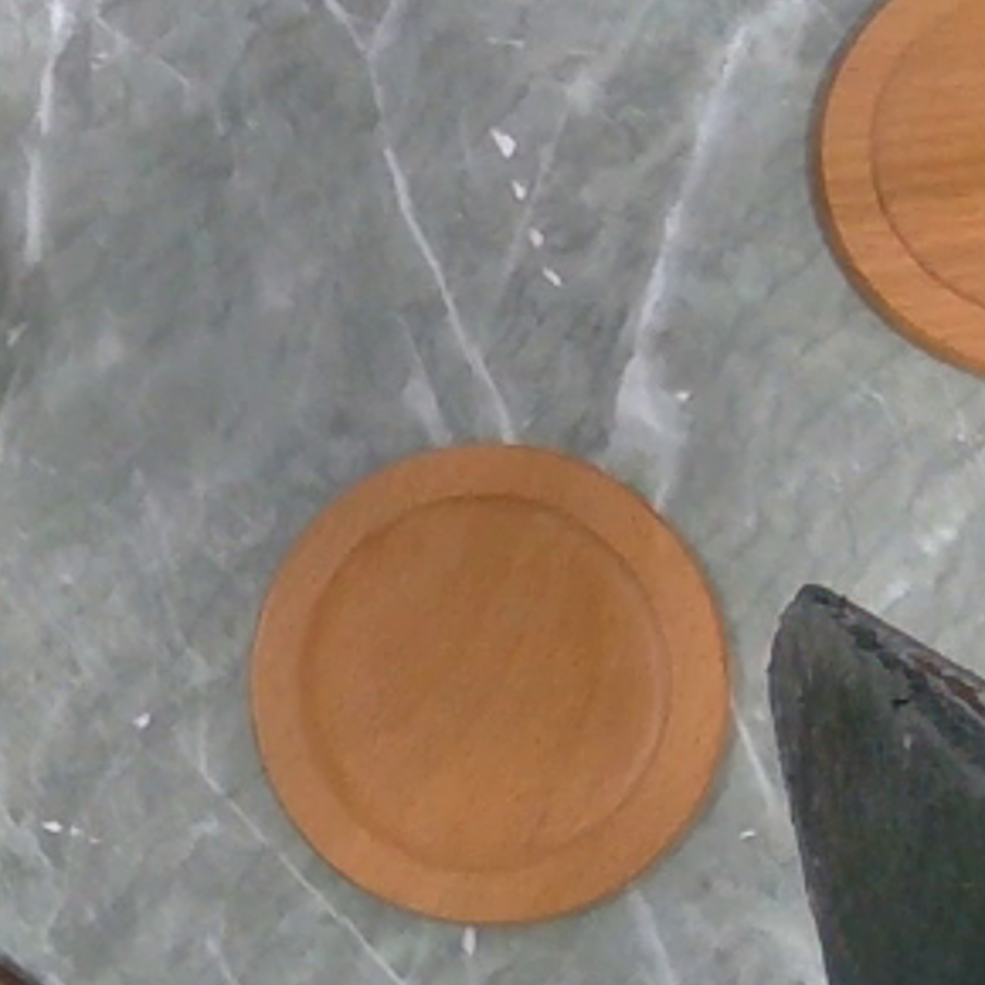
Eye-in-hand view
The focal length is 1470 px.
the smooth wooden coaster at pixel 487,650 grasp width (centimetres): 9
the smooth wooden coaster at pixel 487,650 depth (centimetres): 28
